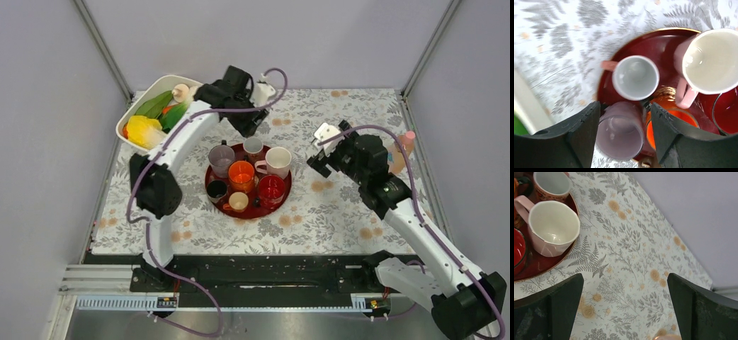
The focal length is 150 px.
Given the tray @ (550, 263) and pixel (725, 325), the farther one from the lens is the tray @ (550, 263).
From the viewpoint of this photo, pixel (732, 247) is 534 mm away.
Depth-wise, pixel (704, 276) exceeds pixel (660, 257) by 105 mm.
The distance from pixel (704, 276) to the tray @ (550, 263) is 591 mm.
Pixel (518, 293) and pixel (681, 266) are 514 mm apart.
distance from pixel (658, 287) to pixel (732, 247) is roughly 309 mm
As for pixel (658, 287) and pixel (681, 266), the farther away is pixel (681, 266).
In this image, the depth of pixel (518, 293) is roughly 298 mm.
